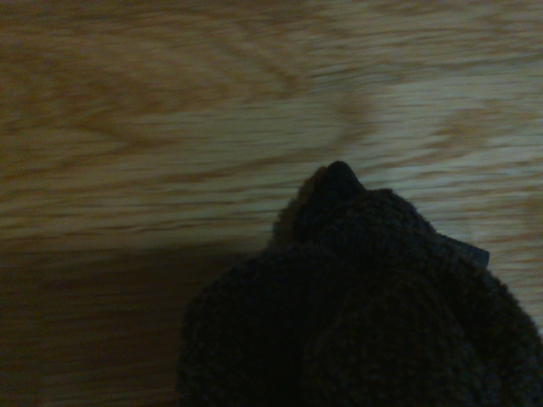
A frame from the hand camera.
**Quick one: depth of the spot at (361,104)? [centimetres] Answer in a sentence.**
The z-distance from the camera to the spot at (361,104) is 17.9 cm.

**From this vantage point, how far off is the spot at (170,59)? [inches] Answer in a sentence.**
The spot at (170,59) has a depth from the camera of 6.9 in.

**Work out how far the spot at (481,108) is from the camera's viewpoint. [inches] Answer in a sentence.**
Relative to the camera, the spot at (481,108) sits at a depth of 7.2 in.

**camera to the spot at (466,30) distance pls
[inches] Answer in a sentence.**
Looking through the camera, the spot at (466,30) is about 7.4 in away.

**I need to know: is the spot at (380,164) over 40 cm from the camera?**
no

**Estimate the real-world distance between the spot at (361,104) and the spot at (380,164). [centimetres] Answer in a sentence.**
The Euclidean distance from the spot at (361,104) to the spot at (380,164) measures 2.2 cm.

